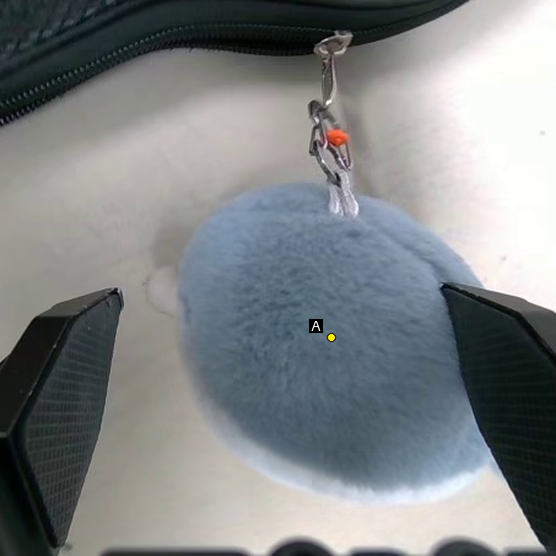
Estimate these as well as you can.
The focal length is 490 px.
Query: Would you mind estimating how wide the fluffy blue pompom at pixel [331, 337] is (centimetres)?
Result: 6 centimeters
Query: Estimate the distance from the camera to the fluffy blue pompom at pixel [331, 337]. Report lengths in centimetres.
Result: 9 centimeters
